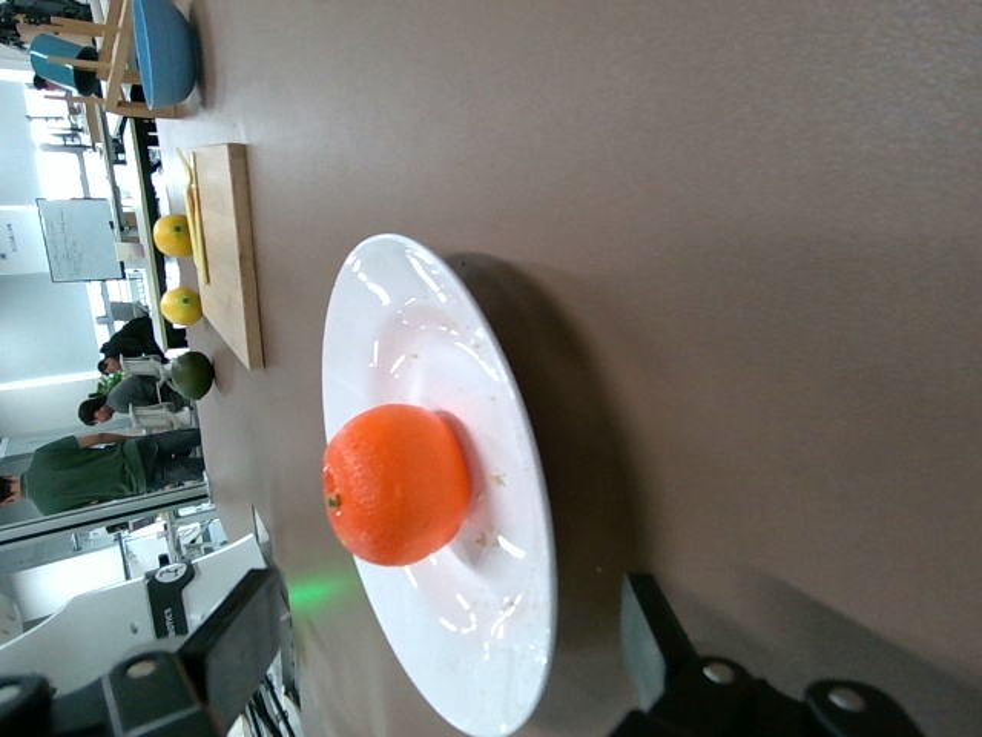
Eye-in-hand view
Q1. In image coordinates, must the white plate @ 465,614 move up or down to reach the orange @ 396,484?
A1. Up

Q2. Looking at the gripper camera image, is the orange @ 396,484 narrower than 3 cm?
A2. No

